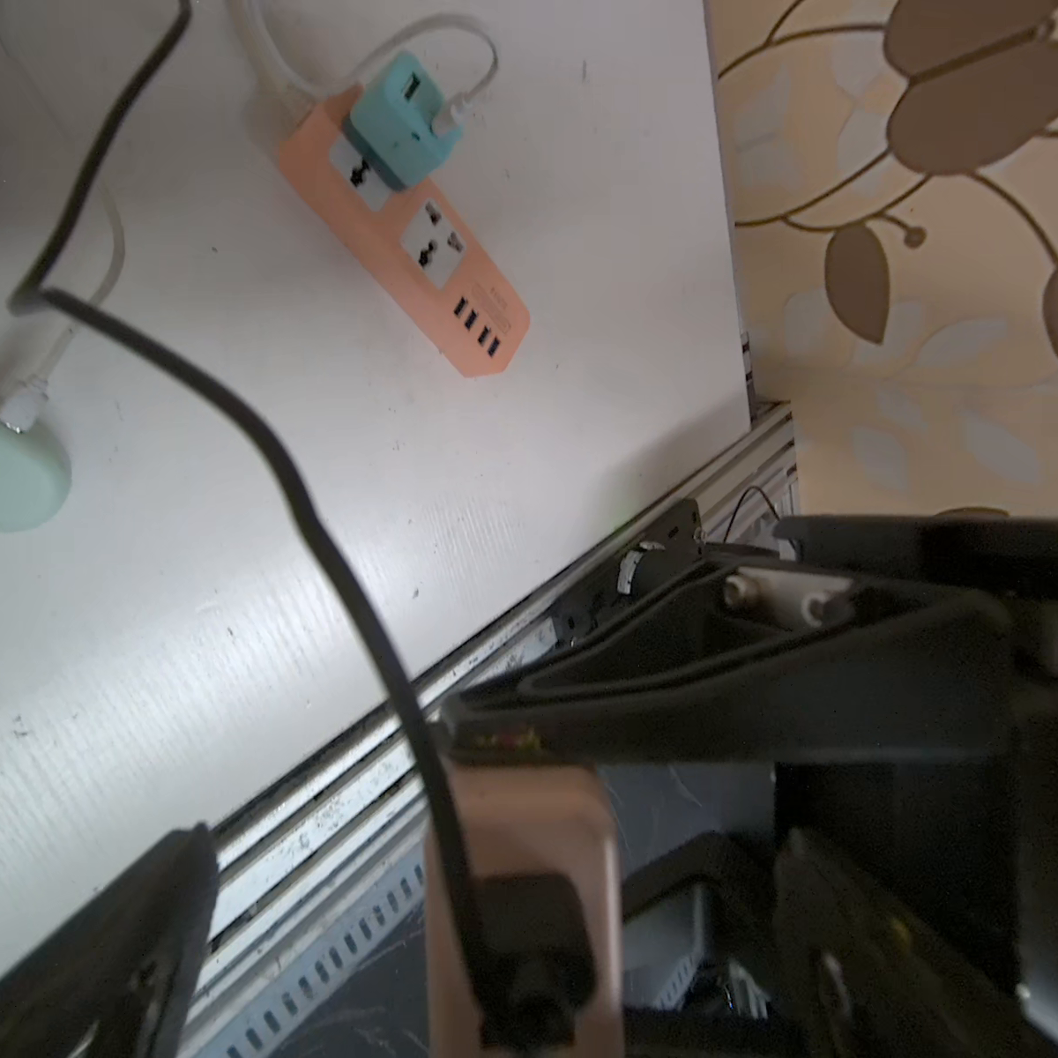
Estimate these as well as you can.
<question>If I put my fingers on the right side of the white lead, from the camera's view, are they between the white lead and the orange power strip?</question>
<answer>Yes.</answer>
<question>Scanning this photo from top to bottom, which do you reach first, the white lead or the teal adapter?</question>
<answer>The teal adapter.</answer>
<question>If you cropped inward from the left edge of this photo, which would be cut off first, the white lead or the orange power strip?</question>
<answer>The white lead.</answer>
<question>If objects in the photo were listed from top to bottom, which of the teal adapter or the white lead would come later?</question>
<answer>The white lead.</answer>
